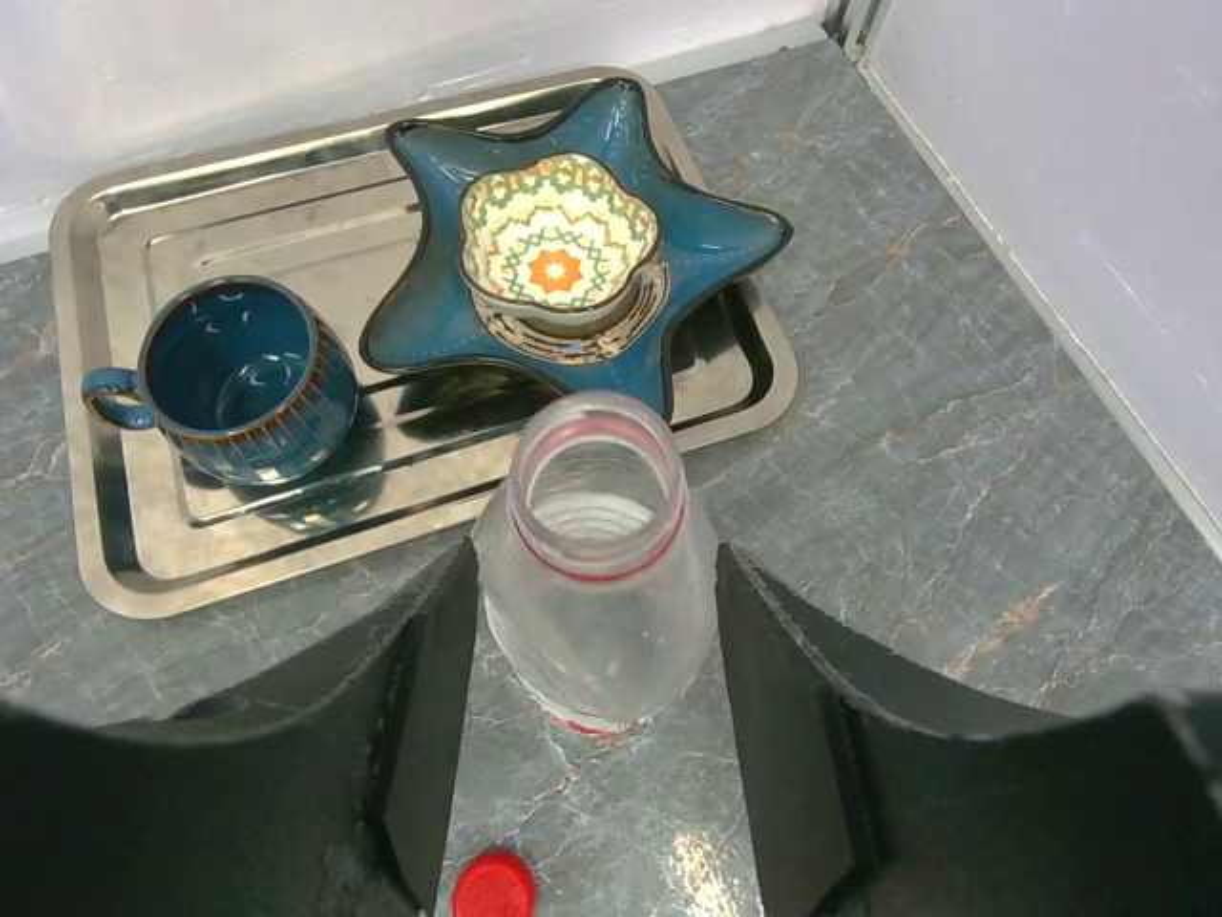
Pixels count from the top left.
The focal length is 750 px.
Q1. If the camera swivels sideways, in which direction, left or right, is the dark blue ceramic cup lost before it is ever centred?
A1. right

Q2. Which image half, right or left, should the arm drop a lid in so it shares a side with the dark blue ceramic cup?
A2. left

